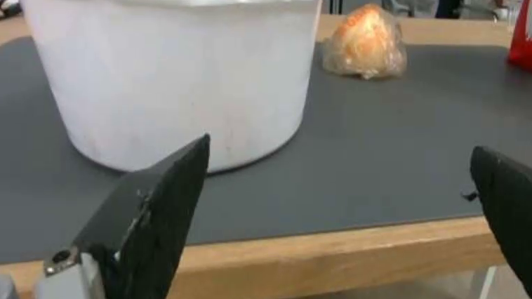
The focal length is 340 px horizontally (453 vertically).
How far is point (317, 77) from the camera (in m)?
0.42
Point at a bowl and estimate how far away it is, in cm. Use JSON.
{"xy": [172, 50], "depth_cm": 19.5}
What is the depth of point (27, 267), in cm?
17.3
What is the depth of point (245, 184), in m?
0.24
